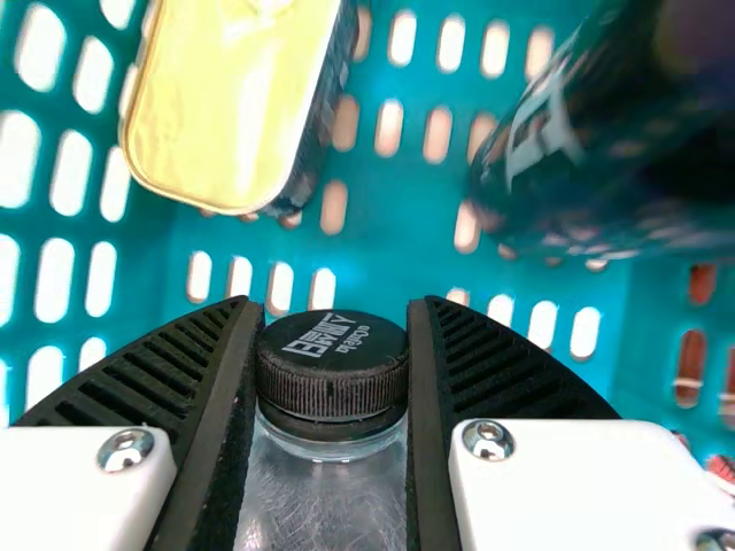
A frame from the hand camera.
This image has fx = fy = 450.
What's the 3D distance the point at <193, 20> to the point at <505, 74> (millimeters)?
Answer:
118 mm
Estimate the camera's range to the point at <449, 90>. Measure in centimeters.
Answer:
18.1 cm
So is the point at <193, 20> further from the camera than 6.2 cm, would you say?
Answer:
Yes
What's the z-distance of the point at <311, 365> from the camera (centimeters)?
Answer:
10.2 cm
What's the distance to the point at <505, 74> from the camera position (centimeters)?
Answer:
18.0 cm
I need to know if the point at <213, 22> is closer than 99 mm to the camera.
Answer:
No
